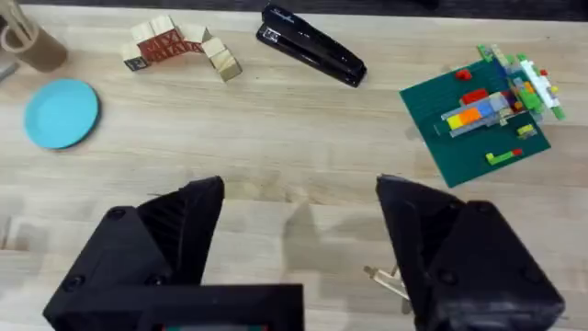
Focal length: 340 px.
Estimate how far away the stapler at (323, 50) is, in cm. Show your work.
Real size ~ 16.8 cm
Edges: (263, 20), (365, 71)
Apparent size = sqrt((365 - 263)**2 + (71 - 20)**2) = 114 px
Distance from the camera = focal length * real size / apparent size = 340 * 16.8 / 114 = 50.1 cm
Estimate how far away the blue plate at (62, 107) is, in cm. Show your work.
Real size ~ 11.7 cm
Edges: (25, 114), (97, 114)
Apparent size = 97 - 25 = 72 px
Distance from the camera = focal length * real size / apparent size = 340 * 11.7 / 72 = 55.2 cm
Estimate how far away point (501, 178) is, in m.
0.47
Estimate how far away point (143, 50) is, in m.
0.50
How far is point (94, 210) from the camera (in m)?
0.48
